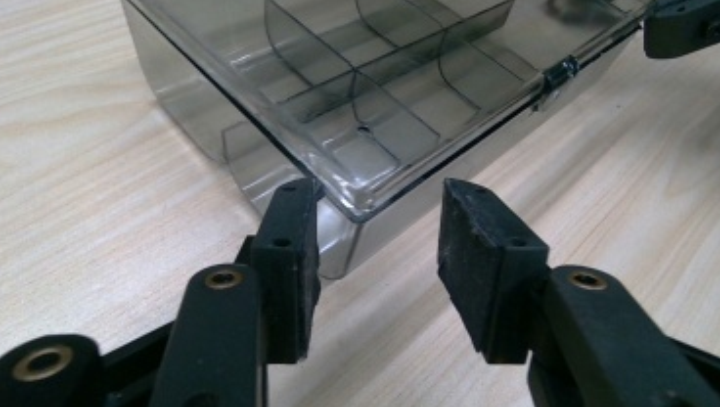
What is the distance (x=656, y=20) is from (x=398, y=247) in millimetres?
152

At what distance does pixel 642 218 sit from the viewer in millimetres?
189

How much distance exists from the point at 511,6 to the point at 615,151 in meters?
0.094

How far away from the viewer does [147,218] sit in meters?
0.145

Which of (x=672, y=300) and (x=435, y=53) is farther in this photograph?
(x=435, y=53)

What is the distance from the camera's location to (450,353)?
0.136m

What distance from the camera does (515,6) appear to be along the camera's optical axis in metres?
0.231

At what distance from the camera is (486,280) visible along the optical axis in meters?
0.079

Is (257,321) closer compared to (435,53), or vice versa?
(257,321)

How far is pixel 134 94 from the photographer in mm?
178

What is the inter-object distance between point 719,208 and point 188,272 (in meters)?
0.235

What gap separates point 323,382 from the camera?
0.406 ft

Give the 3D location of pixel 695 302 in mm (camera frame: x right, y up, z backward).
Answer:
(131, -39, -166)

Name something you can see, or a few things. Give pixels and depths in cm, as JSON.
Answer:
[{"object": "box", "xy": [378, 69], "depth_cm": 18.5}]

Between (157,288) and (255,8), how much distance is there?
130 millimetres

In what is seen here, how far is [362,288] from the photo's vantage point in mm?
144

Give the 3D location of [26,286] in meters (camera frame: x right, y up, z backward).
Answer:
(-0.101, -0.025, -0.125)
